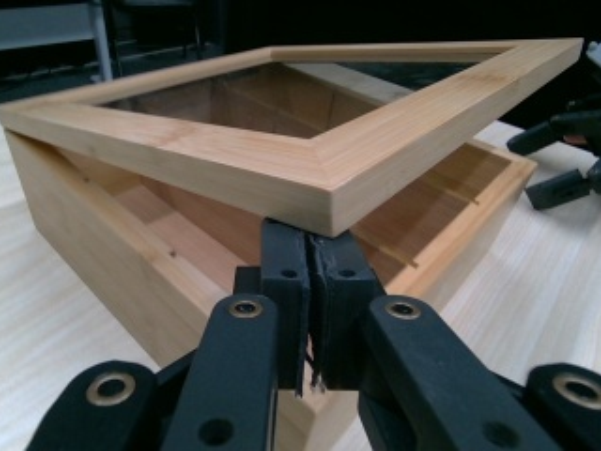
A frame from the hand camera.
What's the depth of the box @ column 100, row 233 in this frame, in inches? 7.0
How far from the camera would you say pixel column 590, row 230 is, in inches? 14.0
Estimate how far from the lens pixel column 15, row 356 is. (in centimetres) 19.1
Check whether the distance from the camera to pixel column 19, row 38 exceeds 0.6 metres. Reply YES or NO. YES
